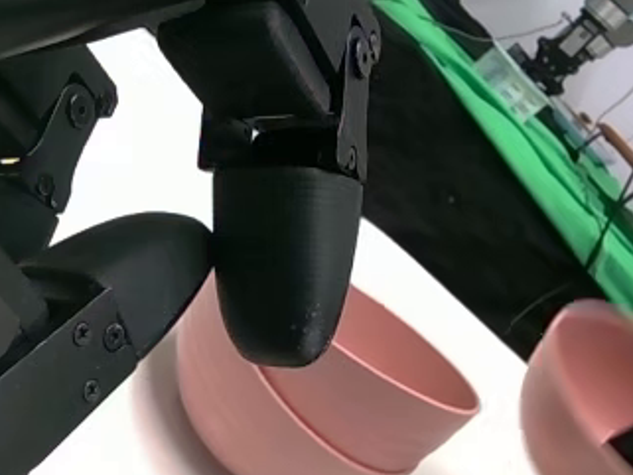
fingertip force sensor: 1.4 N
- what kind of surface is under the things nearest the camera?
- a plain white surface
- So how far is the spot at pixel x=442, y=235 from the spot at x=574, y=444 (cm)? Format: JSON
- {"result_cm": 70.7}
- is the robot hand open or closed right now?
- it looks mostly closed, with the thumb and a finger close together.
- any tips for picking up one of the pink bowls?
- pinch it gently by the rim and keep it steady so it doesn't tip or slip.
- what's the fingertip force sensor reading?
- the fingertip force sensor reads 1.4 N.
